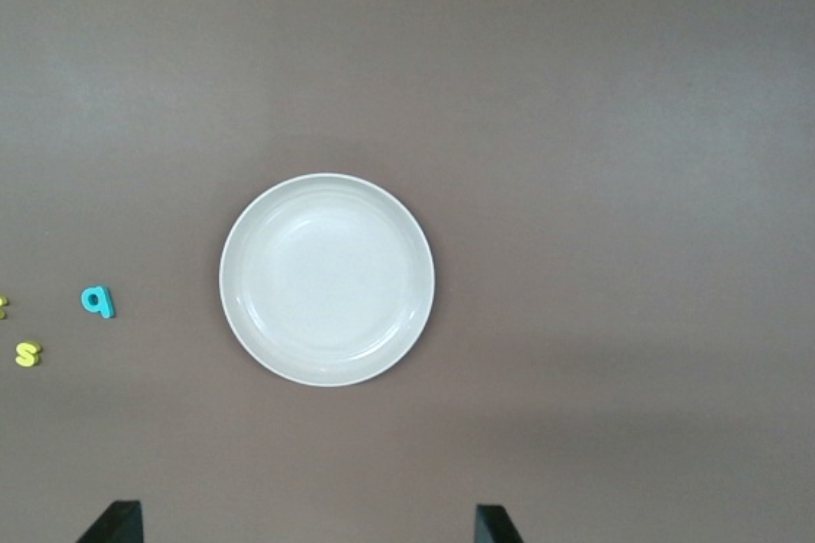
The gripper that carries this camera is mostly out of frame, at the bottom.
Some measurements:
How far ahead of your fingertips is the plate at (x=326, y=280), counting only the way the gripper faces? 0.386 m
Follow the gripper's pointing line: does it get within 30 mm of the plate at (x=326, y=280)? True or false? False
